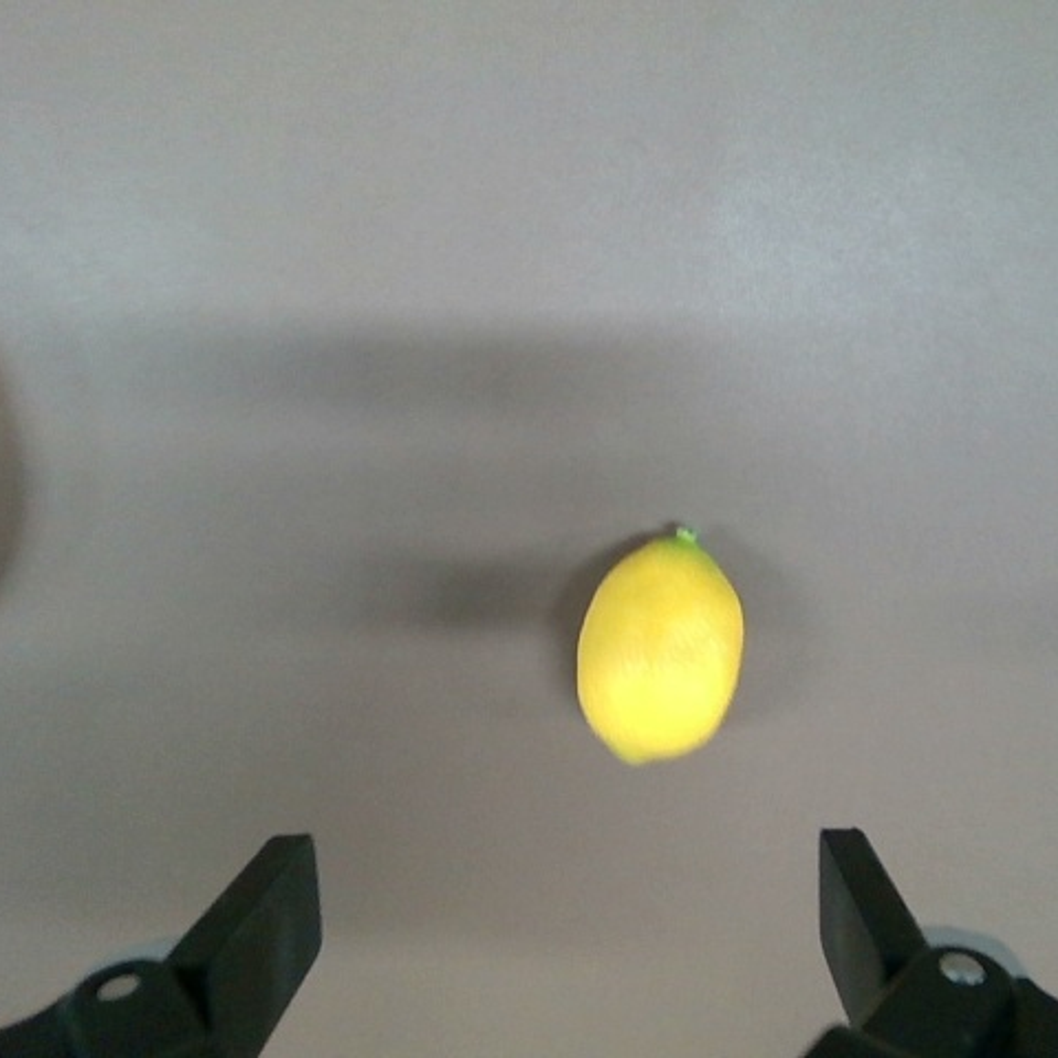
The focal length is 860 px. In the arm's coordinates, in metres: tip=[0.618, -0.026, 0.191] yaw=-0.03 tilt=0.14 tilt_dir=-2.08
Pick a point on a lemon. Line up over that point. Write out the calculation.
Lemon: pixel (664, 651)
Spot straight below the gripper: (614, 623)
Error right in the image ≈ 0.017 m
Error up in the image ≈ -0.006 m
Image right, in the arm's axes = (cos(yaw), sin(yaw)) = (cos(-0.03), sin(-0.03)) = (1.000, -0.030)
Image up, in the arm's axes = (-sin(yaw), cos(yaw)) = (0.030, 1.000)
Move = error right × image right + error up × image up = 0.017 × (1.000, -0.030) + (-0.006) × (0.030, 1.000) = (0.017, -0.007) m
Goal = tip + move = (0.618, -0.026) + (0.017, -0.007) = (0.635, -0.033) m
Distance to move = √(0.017² + (-0.007)²) = 0.018 m
Lined up before the move (within 0.02 m)? 0.018 < 0.02, so yes
